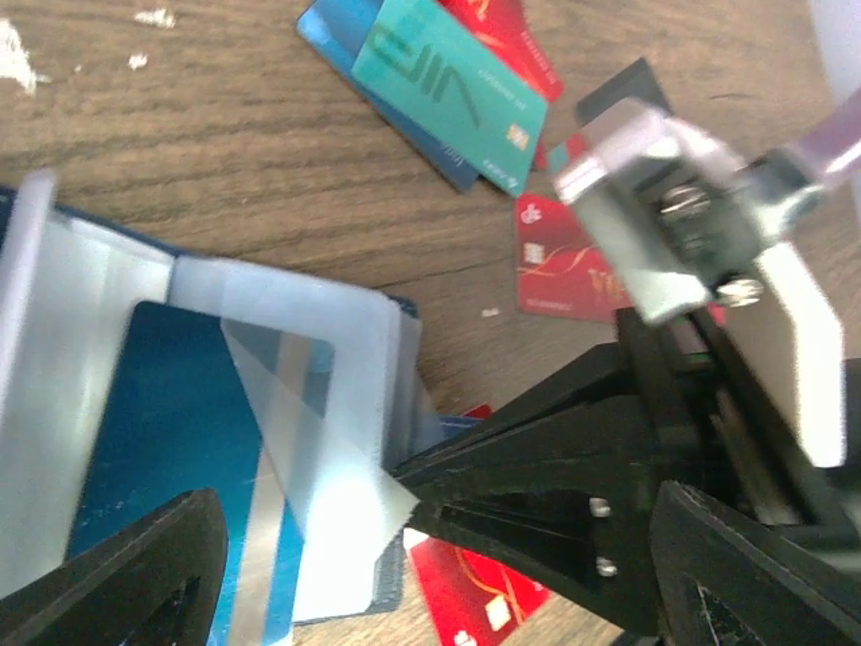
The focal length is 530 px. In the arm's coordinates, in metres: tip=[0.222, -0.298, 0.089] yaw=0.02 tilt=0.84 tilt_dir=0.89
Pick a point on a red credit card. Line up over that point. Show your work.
Red credit card: pixel (494, 20)
Going straight down, the gripper lands at: (307, 486)
Error right in the image ≈ 0.085 m
Error up in the image ≈ 0.193 m
Image right, in the arm's axes = (cos(yaw), sin(yaw)) = (cos(0.02), sin(0.02)) = (1.000, 0.020)
Image up, in the arm's axes = (-sin(yaw), cos(yaw)) = (-0.020, 1.000)
Move = error right × image right + error up × image up = 0.085 × (1.000, 0.020) + 0.193 × (-0.020, 1.000) = (0.081, 0.195) m
New position = tip + move = (0.222, -0.298) + (0.081, 0.195) = (0.303, -0.103) m
Distance to move = √(0.081² + 0.195²) = 0.211 m
Lined up already (within 0.02 m)? 0.211 ≥ 0.02, so no
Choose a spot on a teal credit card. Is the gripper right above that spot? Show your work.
Teal credit card: pixel (420, 61)
Going straight down, the gripper lands at: (307, 486)
Error right in the image ≈ 0.045 m
Error up in the image ≈ 0.156 m
Image right, in the arm's axes = (cos(yaw), sin(yaw)) = (cos(0.02), sin(0.02)) = (1.000, 0.020)
Image up, in the arm's axes = (-sin(yaw), cos(yaw)) = (-0.020, 1.000)
Move = error right × image right + error up × image up = 0.045 × (1.000, 0.020) + 0.156 × (-0.020, 1.000) = (0.042, 0.157) m
New position = tip + move = (0.222, -0.298) + (0.042, 0.157) = (0.264, -0.141) m
Distance to move = √(0.042² + 0.157²) = 0.163 m
Lined up (within 0.02 m)? 0.163 ≥ 0.02, so no
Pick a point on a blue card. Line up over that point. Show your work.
Blue card: pixel (178, 431)
Going straight down, the gripper lands at: (307, 486)
Error right in the image ≈ -0.034 m
Error up in the image ≈ 0.016 m
Image right, in the arm's axes = (cos(yaw), sin(yaw)) = (cos(0.02), sin(0.02)) = (1.000, 0.020)
Image up, in the arm's axes = (-sin(yaw), cos(yaw)) = (-0.020, 1.000)
Move = error right × image right + error up × image up = -0.034 × (1.000, 0.020) + 0.016 × (-0.020, 1.000) = (-0.034, 0.015) m
New position = tip + move = (0.222, -0.298) + (-0.034, 0.015) = (0.188, -0.283) m
Distance to move = √((-0.034)² + 0.015²) = 0.037 m
Lined up already (within 0.02 m)? 0.037 ≥ 0.02, so no
